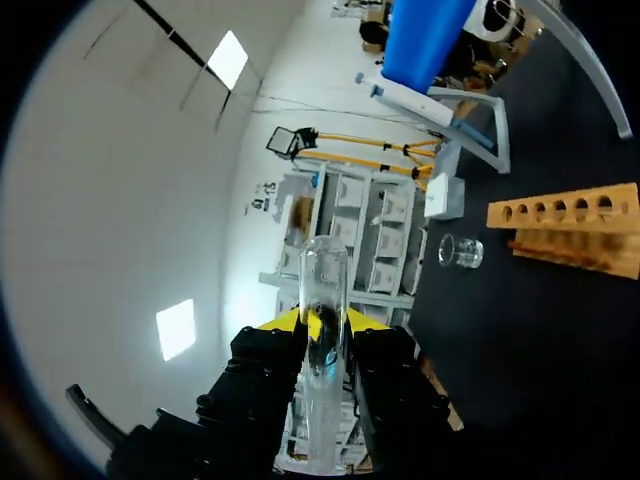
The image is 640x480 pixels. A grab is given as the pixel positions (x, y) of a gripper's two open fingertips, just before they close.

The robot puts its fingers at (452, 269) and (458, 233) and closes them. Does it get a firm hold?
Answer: Yes

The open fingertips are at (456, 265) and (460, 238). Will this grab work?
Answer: No

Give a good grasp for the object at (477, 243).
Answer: [[454, 272], [461, 231]]

